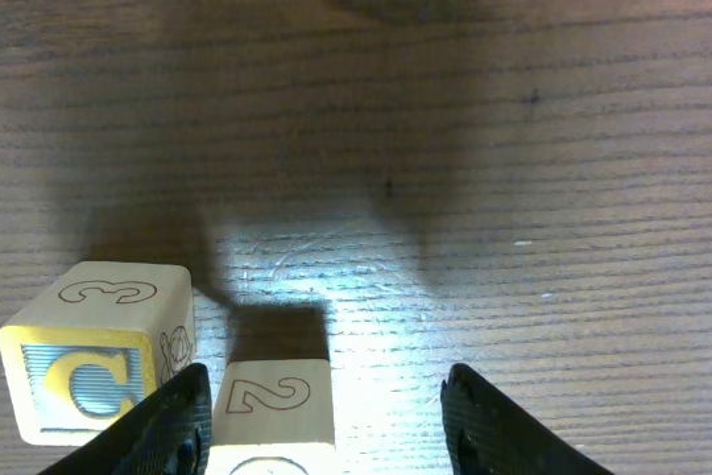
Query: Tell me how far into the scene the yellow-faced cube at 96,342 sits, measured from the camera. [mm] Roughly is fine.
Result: 83
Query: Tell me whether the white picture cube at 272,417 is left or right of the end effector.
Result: left
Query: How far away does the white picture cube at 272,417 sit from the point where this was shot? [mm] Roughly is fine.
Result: 100
